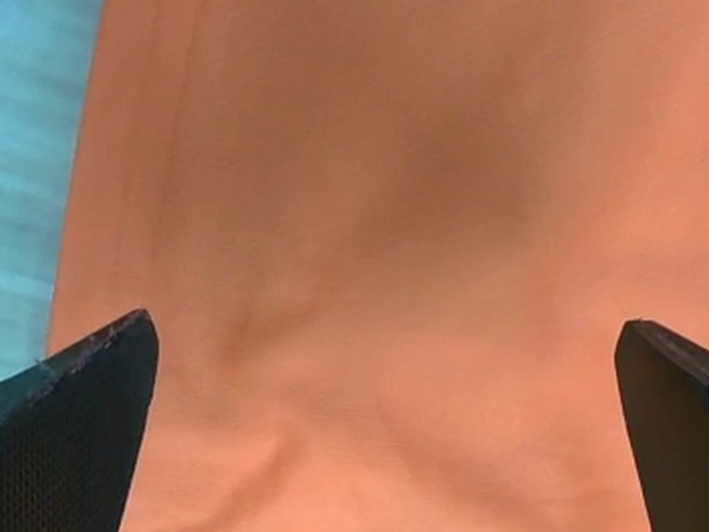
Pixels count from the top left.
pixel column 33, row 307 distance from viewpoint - 17.5 centimeters.
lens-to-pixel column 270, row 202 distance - 17.1 centimeters.
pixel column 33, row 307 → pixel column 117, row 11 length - 6.6 centimeters.
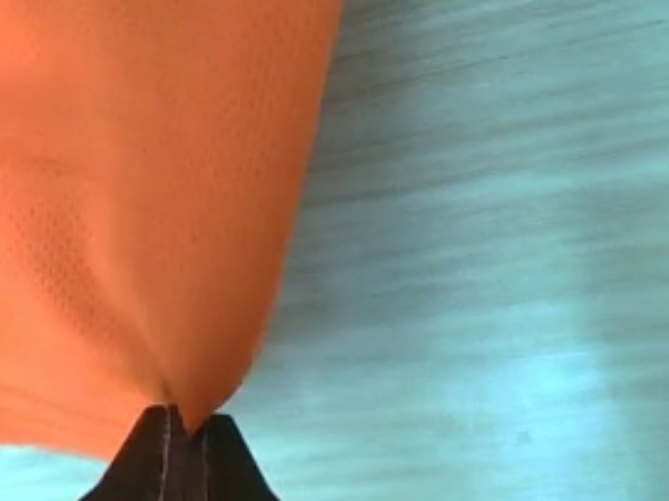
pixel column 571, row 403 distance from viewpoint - 15.9 centimeters.
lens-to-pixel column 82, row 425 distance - 16.7 centimeters.
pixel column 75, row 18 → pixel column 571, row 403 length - 9.6 centimeters.
